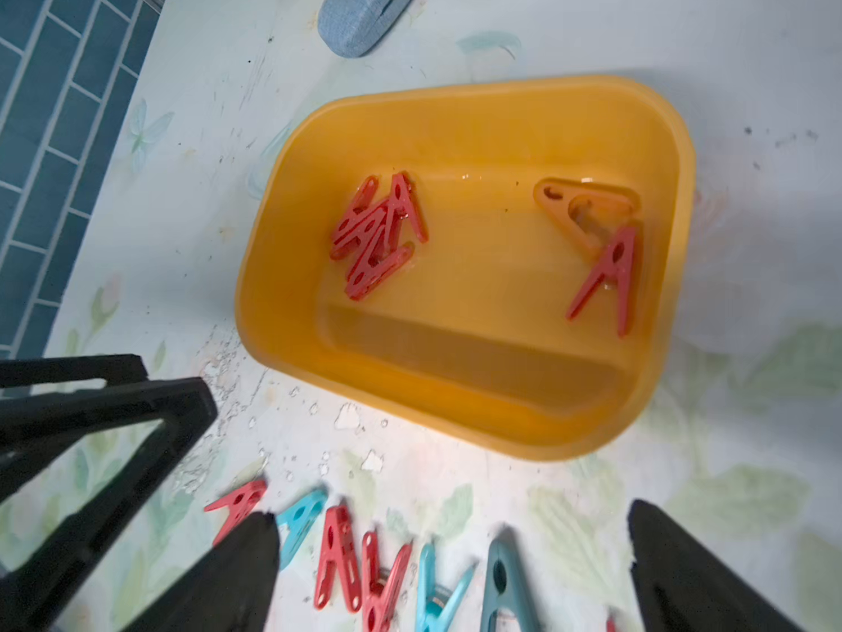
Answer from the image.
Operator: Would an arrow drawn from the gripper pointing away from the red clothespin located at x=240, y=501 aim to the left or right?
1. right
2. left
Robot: 1.
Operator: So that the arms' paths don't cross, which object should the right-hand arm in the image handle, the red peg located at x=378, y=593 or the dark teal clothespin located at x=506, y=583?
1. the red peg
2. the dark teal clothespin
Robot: 2.
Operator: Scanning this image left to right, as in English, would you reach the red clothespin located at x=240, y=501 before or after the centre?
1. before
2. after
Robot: 1.
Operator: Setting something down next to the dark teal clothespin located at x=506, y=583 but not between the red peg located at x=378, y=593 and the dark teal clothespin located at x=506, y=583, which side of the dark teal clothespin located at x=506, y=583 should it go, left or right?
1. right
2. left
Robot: 1.
